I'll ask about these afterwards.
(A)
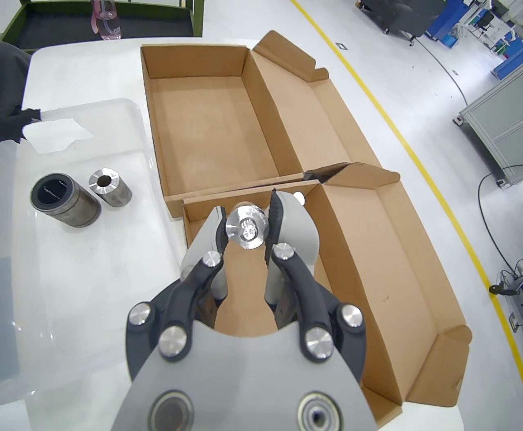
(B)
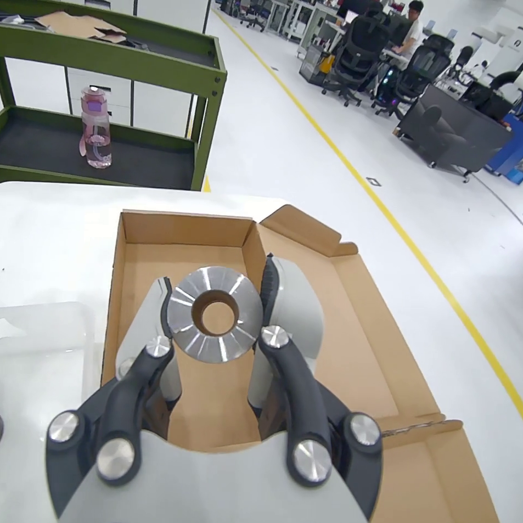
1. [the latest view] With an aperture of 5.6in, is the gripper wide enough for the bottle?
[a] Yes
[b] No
a
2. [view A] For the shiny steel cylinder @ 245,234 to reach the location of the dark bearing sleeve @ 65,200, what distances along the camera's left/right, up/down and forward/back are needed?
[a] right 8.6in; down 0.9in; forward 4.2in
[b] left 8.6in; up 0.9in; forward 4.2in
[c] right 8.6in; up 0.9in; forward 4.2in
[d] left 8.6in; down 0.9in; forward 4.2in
b
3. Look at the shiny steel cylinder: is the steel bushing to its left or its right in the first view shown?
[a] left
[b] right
a
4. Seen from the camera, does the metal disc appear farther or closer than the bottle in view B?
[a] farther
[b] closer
b
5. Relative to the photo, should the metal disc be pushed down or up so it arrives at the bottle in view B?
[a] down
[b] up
b
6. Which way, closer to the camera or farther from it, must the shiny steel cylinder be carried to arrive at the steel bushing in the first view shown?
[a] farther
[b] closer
a
